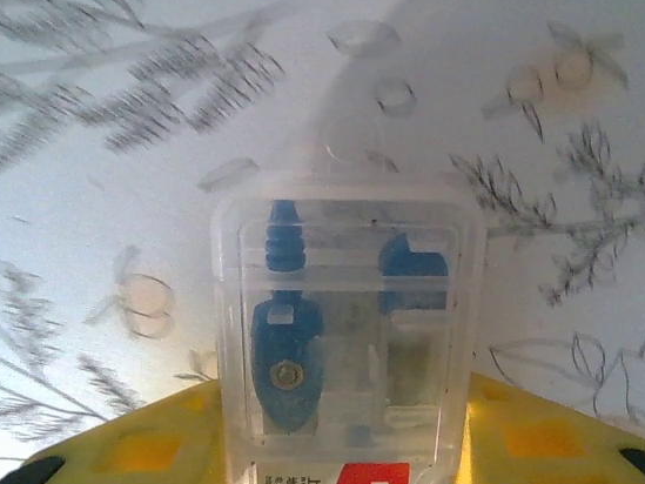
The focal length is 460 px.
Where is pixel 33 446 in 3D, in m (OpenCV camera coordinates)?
(-0.063, 0.045, 0.102)

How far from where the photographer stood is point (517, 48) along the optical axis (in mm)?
77

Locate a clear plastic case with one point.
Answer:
(348,323)

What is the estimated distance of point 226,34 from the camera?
0.077 meters

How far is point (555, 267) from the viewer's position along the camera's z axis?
88 millimetres

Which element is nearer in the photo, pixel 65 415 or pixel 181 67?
pixel 181 67

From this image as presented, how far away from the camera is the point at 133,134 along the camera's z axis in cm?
8.2

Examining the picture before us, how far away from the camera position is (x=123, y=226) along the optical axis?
0.285 ft

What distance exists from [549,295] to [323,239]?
0.047 meters

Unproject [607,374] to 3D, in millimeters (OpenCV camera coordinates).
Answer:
(59, 28, 94)

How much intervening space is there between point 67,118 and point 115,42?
0.016 m

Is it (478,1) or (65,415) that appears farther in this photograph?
(65,415)

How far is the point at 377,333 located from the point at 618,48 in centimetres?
6.5

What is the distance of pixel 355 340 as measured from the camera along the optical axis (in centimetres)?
8.2

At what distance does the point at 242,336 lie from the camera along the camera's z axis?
0.270 ft

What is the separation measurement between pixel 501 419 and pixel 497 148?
1.83 inches

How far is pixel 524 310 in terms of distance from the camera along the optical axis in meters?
0.090
